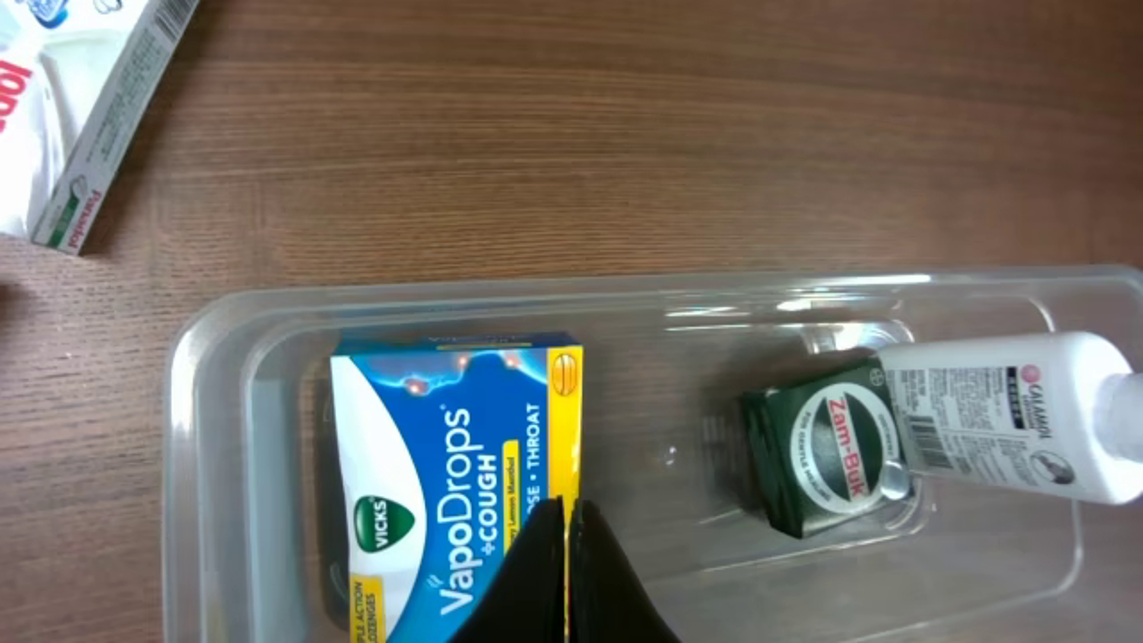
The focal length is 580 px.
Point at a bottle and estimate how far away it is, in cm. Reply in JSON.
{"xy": [1018, 408], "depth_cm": 21.1}
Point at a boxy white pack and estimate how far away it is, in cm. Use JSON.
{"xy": [84, 47], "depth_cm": 19.4}
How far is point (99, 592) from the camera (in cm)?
20.3
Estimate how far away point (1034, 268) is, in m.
0.320
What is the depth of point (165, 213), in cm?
21.8
